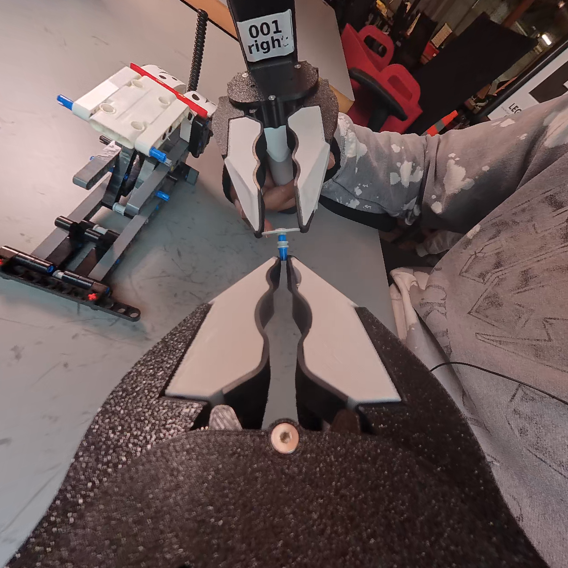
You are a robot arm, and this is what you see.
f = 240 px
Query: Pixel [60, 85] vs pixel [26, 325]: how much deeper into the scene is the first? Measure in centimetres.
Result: 9.0 cm.
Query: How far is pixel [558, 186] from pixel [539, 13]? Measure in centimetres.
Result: 694.7 cm.
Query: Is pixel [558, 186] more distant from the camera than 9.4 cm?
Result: Yes.
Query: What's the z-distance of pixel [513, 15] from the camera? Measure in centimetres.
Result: 400.3 cm.
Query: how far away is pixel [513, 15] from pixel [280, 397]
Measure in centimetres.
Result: 712.1 cm.
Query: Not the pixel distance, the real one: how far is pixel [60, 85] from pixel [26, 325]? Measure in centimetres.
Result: 24.1 cm.
